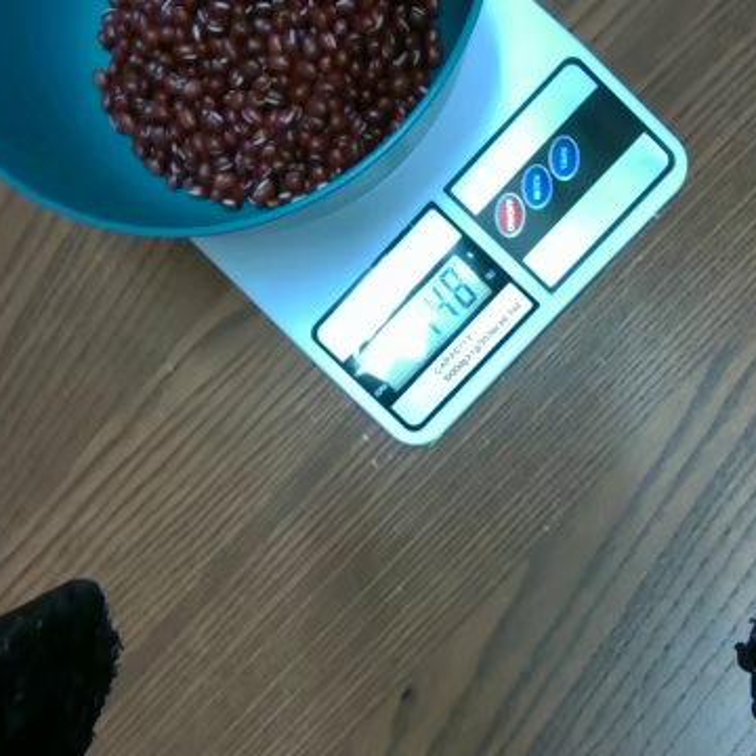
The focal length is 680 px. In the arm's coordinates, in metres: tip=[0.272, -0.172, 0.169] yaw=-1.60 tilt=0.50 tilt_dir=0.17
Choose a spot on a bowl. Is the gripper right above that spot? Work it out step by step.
Bowl: at (9, 55)
Where the gripper would land: (493, 480)
Error right in the picture: about -0.151 m
Error up in the picture: about 0.140 m
Picture right, in the arm's axes = (cos(yaw), sin(yaw)) = (cos(-1.60), sin(-1.60)) = (-0.029, -1.000)
Picture up, in the arm's axes = (-sin(yaw), cos(yaw)) = (1.000, -0.029)
Move = error right * picture right + error up * picture up = -0.151 * (-0.029, -1.000) + 0.140 * (1.000, -0.029) = (0.144, 0.147) m
Goal = tip + move = (0.272, -0.172) + (0.144, 0.147) = (0.416, -0.025) m
Length of the move = sqrt(0.144^2 + 0.147^2) = 0.206 m
Lined up (within 0.02 m)? 0.206 >= 0.02, so no
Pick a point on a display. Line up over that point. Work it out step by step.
Display: at (452, 295)
Where the gripper would land: (493, 480)
Error right in the picture: about -0.015 m
Error up in the picture: about 0.071 m
Picture right, in the arm's axes = (cos(yaw), sin(yaw)) = (cos(-1.60), sin(-1.60)) = (-0.029, -1.000)
Picture up, in the arm's axes = (-sin(yaw), cos(yaw)) = (1.000, -0.029)
Move = error right * picture right + error up * picture up = -0.015 * (-0.029, -1.000) + 0.071 * (1.000, -0.029) = (0.071, 0.013) m
Goal = tip + move = (0.272, -0.172) + (0.071, 0.013) = (0.343, -0.159) m
Length of the move = sqrt(0.071^2 + 0.013^2) = 0.072 m
Lined up before moving (within 0.02 m)? 0.072 >= 0.02, so no
